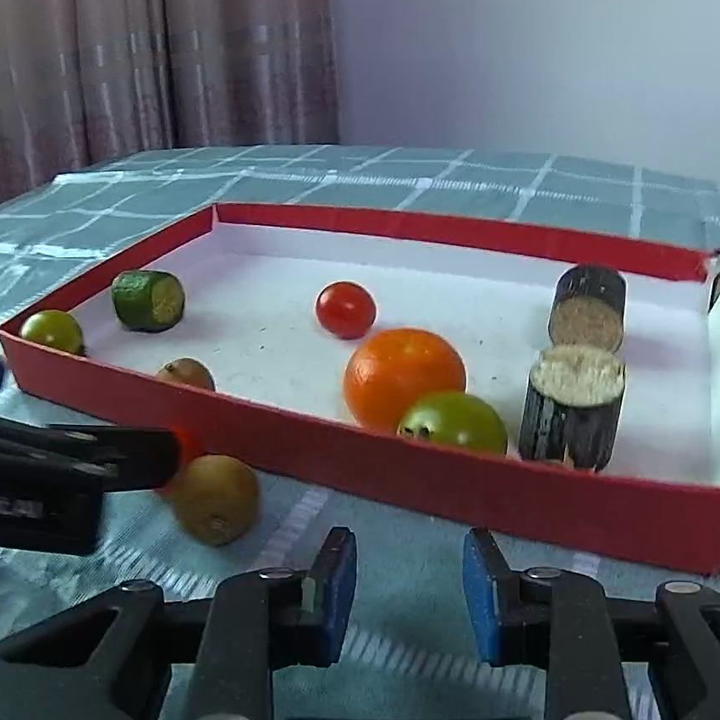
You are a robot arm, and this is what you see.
<question>Shifting the brown fruit at pixel (215, 494) which way, right or left in the camera view, would widen the horizontal gap between it and the red tomato at pixel (347, 311)?</question>
<answer>Left</answer>
<question>Considering only the red tomato at pixel (347, 311) and the brown fruit at pixel (215, 494), is the brown fruit at pixel (215, 494) in the background or the foreground?</question>
<answer>The foreground</answer>
<question>Scanning the photo from right to left, which object comes up first: the brown fruit at pixel (215, 494) or the orange at pixel (394, 368)?</question>
<answer>The orange</answer>
<question>Which side of centre would the tray at pixel (671, 494) appear on in a copy of this photo wrongly mirrored left-to-right twice, right or left?</question>
<answer>Right</answer>
